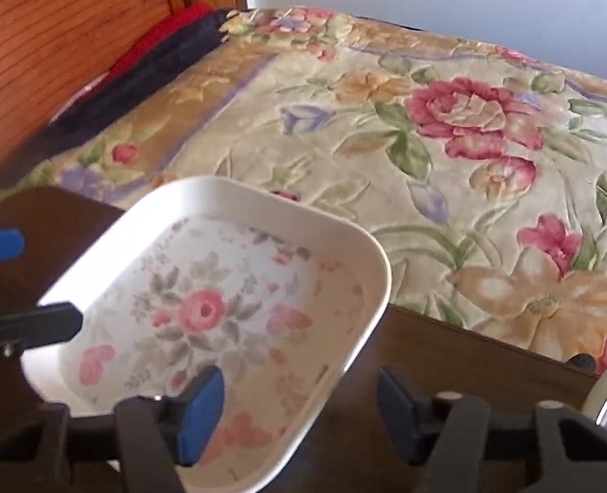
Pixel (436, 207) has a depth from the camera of 63cm.
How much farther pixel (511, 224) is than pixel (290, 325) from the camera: 40cm.
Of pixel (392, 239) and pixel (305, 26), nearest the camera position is pixel (392, 239).
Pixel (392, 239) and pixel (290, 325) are 42cm apart.
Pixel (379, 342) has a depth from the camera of 20cm.
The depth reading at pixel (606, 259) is 55cm.
